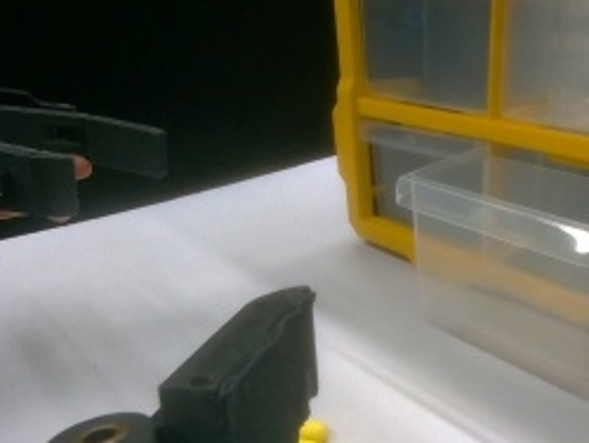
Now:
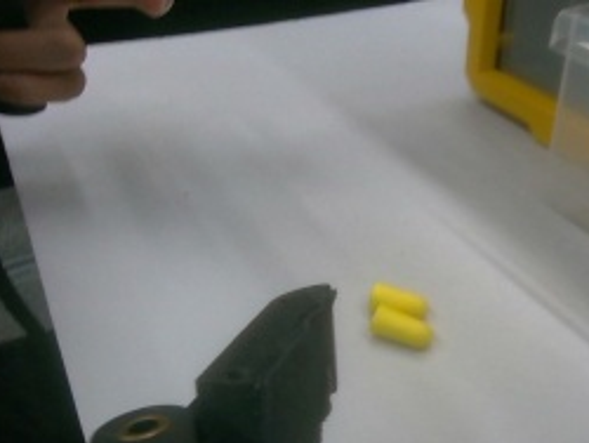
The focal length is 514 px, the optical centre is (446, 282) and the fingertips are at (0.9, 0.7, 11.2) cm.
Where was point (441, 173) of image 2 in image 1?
[334, 309]
